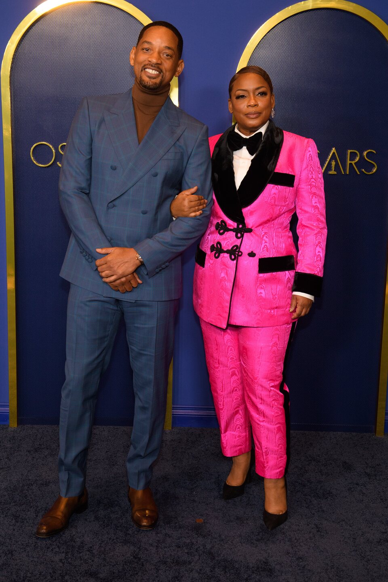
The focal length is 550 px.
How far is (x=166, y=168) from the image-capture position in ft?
6.64

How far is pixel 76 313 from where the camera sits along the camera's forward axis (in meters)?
2.05

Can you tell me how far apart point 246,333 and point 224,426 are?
0.45 m

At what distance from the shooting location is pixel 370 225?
2832 millimetres

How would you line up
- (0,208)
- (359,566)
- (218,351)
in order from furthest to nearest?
(0,208), (218,351), (359,566)

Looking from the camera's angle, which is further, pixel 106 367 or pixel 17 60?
pixel 17 60

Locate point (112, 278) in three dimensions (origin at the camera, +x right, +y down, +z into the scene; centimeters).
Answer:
(-29, -4, 195)

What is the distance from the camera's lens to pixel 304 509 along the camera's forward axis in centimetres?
228

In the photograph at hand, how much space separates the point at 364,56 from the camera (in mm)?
2695

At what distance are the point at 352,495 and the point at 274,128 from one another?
1.58 m

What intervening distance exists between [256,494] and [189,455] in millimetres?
437

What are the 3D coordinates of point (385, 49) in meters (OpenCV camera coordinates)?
(0.93, -1.18, 2.69)

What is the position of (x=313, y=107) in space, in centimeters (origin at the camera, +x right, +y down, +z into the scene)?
(59, -91, 273)

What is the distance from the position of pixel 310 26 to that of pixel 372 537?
2.29 m

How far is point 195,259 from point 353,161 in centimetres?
101

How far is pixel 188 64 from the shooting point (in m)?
2.71

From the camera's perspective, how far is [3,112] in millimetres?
2703

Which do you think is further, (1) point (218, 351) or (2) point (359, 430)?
(2) point (359, 430)

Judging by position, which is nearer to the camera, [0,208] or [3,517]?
[3,517]

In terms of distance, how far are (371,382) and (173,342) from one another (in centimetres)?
131

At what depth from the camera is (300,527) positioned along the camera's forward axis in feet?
7.05

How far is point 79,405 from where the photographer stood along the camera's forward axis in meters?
2.07

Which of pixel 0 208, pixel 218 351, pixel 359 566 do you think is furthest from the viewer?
pixel 0 208
